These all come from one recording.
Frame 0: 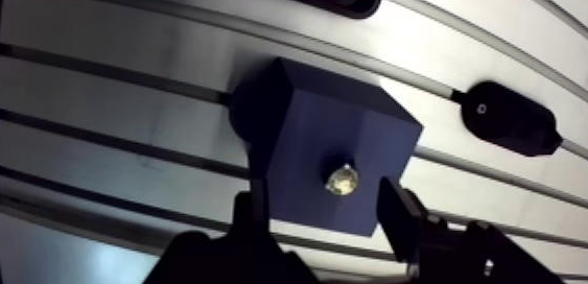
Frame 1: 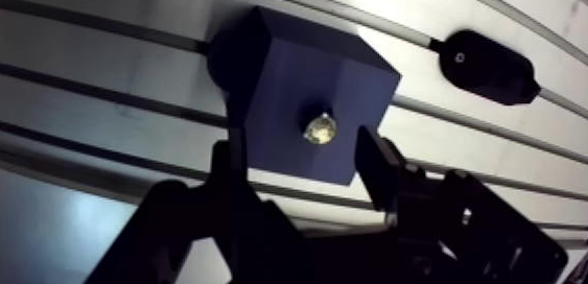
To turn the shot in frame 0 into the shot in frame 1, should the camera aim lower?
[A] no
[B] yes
[B] yes
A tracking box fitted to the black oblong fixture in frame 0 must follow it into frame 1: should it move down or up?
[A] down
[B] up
[B] up
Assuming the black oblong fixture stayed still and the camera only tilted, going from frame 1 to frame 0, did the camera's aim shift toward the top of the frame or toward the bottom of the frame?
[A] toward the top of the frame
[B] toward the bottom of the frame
[A] toward the top of the frame
